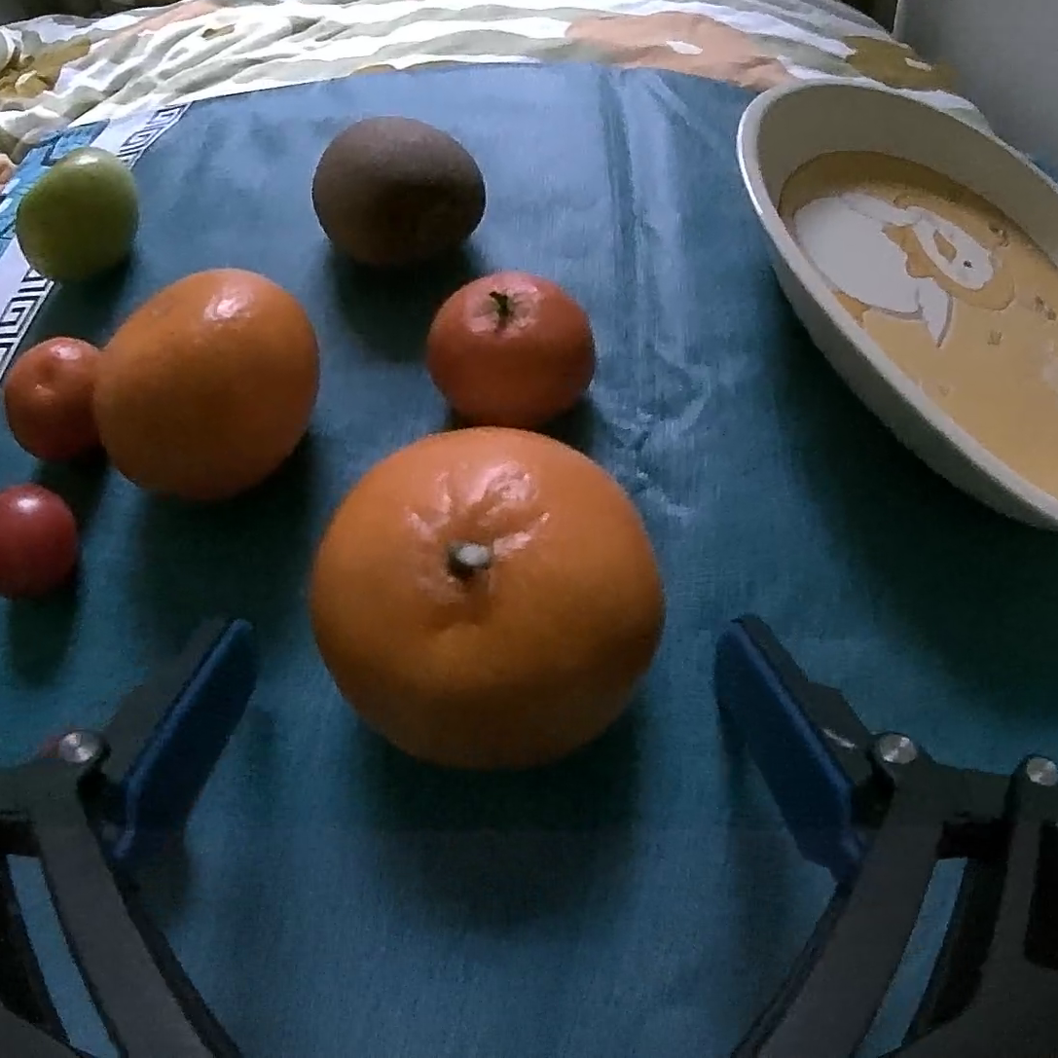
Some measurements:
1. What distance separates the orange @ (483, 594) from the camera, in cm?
around 7.8cm
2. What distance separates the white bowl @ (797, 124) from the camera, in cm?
around 16.9cm
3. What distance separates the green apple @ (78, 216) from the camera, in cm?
around 16.0cm
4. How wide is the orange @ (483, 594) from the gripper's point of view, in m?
around 0.054m
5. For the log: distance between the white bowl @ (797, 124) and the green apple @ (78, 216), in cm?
around 25.7cm
